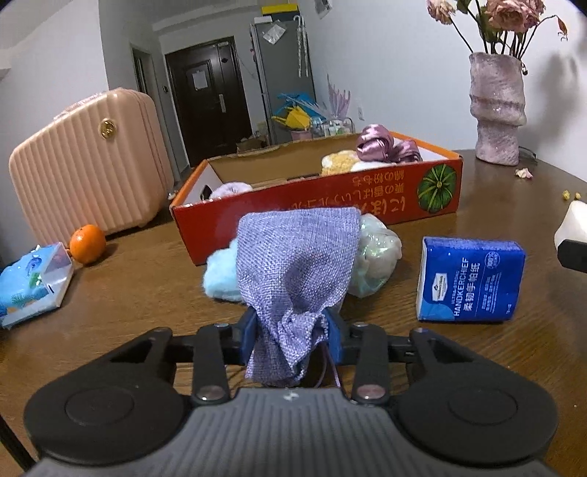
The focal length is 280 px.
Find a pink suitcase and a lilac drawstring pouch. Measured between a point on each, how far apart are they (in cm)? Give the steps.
Pink suitcase: at (98, 166), depth ≈ 33.6 cm
Lilac drawstring pouch: at (294, 257), depth ≈ 15.9 cm
Difference across the image ≈ 32.8 cm
Depth difference = 33.6 - 15.9 = 17.7 cm
Total distance = √(difference across the image² + depth difference²) = √(32.8² + 17.7²) = 37.3 cm
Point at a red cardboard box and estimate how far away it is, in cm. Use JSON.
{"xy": [392, 192], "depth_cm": 27.2}
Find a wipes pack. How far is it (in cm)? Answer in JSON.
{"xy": [469, 280], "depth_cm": 15.0}
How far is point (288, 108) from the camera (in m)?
2.420
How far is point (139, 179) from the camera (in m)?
0.365
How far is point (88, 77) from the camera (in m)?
1.673
